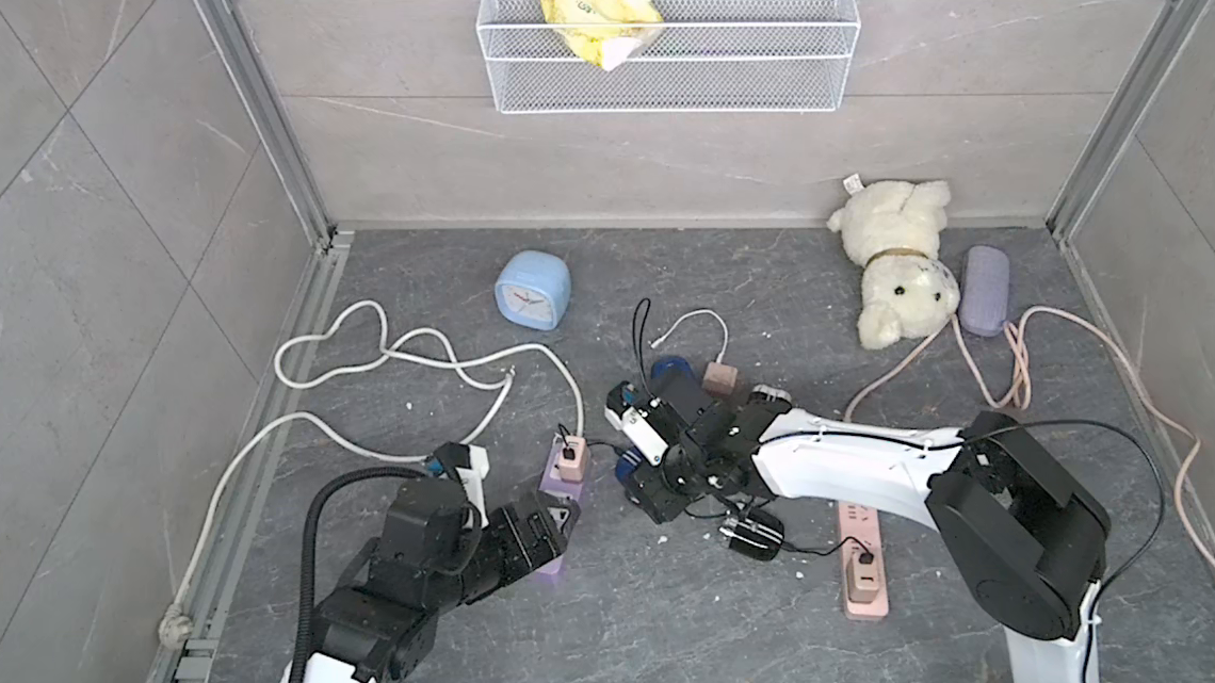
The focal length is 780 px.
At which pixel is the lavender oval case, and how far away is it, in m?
(984, 303), 1.096 m
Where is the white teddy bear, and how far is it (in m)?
(909, 288), 1.048 m
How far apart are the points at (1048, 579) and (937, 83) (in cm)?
75.8
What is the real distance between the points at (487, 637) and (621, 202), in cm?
66.5
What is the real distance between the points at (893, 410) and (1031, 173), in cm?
46.5
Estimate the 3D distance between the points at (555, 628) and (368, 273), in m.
0.61
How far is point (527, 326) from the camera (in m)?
1.10
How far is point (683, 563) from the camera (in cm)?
89.1
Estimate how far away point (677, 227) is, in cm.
123.4
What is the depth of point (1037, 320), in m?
1.11
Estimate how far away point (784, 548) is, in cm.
88.6
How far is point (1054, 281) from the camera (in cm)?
116.5
